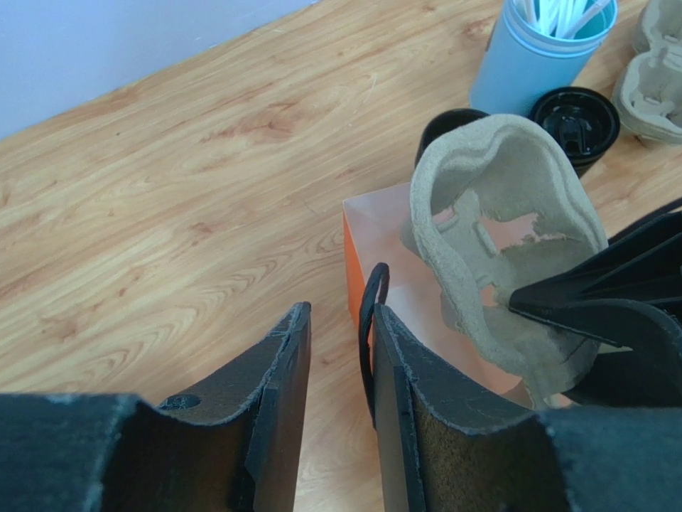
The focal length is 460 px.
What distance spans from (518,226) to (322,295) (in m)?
0.304

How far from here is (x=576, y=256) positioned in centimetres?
22.8

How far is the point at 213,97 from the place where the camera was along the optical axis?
1.982 ft

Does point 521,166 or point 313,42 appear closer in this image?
point 521,166

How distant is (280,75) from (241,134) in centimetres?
10.2

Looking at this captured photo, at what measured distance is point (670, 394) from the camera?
17.6 centimetres

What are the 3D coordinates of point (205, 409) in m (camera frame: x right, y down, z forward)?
(-0.020, 0.023, 0.069)

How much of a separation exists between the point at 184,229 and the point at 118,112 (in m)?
0.194

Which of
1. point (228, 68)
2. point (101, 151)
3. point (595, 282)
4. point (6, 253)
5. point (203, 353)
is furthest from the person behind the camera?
point (228, 68)

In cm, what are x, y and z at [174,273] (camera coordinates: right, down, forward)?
(-19.0, 2.0, 52.6)

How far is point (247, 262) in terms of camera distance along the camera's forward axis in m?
0.530

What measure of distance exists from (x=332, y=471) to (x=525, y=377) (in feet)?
1.082

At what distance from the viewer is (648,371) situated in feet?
0.622

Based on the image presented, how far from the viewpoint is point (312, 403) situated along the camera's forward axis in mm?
478

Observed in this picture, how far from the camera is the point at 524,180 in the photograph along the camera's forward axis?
8.96 inches

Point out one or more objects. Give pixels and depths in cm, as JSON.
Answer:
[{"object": "black lid", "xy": [577, 119], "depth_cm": 50.1}, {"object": "takeout coffee", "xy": [438, 119], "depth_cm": 44.1}]

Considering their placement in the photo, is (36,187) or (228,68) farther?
(228,68)

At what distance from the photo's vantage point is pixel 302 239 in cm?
53.8
